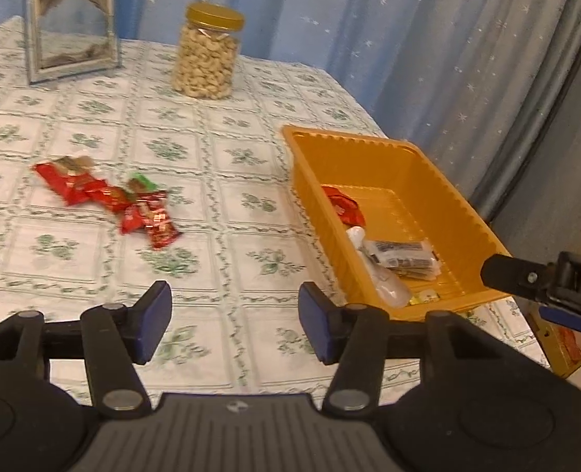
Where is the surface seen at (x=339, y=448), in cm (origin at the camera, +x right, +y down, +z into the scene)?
(0.9, 3.3, 5.4)

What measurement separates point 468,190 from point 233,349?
132.6cm

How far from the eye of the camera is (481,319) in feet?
1.286

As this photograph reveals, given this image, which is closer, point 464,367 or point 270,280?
point 464,367

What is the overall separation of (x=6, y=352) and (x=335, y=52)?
98.5 centimetres

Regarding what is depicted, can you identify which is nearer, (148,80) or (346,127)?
(148,80)

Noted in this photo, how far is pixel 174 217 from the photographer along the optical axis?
36.3 cm

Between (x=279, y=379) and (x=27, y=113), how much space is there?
1.431 ft

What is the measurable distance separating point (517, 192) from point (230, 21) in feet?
3.932

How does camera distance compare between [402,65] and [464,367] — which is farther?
[402,65]

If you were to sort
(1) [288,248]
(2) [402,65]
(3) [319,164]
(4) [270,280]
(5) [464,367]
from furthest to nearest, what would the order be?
(2) [402,65] > (3) [319,164] > (1) [288,248] > (4) [270,280] > (5) [464,367]

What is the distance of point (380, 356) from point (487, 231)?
1.256 feet

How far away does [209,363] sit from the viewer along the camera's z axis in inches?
10.51

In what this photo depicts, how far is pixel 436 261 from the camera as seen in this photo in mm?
411

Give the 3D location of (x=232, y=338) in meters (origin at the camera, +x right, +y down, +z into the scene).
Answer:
(-0.043, 0.079, 0.289)

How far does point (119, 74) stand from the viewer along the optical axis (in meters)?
0.548

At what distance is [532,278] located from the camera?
0.170 meters

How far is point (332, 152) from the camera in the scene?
0.470 m

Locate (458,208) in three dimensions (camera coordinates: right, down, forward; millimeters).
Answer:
(205, -28, 439)

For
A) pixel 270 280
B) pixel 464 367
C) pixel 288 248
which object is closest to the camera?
pixel 464 367

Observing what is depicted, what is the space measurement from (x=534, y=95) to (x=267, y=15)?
979mm

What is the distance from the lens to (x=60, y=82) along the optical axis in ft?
1.555

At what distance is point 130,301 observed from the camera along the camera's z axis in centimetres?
27.8
